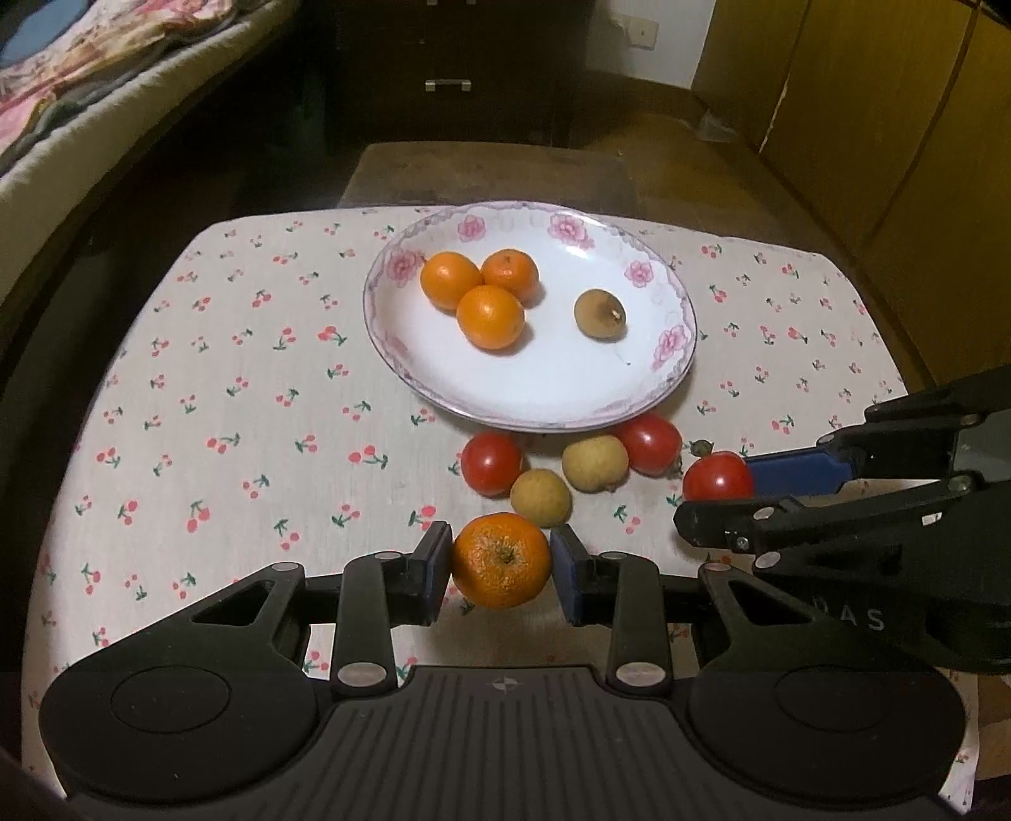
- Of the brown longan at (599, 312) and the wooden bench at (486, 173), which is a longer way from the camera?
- The wooden bench is further away.
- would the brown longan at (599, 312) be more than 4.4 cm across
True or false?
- false
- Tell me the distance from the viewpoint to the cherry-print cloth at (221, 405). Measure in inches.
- Close to 9.1 in.
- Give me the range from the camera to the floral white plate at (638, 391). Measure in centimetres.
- It's 23.1 cm away.
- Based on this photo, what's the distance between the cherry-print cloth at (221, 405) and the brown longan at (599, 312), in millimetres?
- Close to 219 mm.
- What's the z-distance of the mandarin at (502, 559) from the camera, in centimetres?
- About 14.2 cm from the camera.
